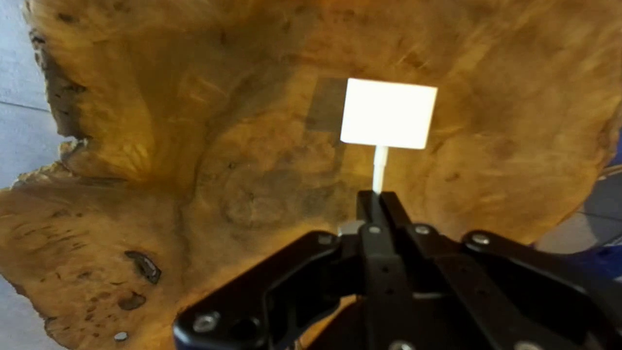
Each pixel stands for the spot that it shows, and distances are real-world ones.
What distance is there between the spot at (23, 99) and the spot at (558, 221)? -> roughly 27.8cm
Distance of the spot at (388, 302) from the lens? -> Estimated at 8.5cm.
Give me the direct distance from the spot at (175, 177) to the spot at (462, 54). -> My estimate is 15.0cm.
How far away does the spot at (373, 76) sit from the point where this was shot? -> It's roughly 17.0cm from the lens.
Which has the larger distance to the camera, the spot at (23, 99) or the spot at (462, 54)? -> Looks like the spot at (23, 99).
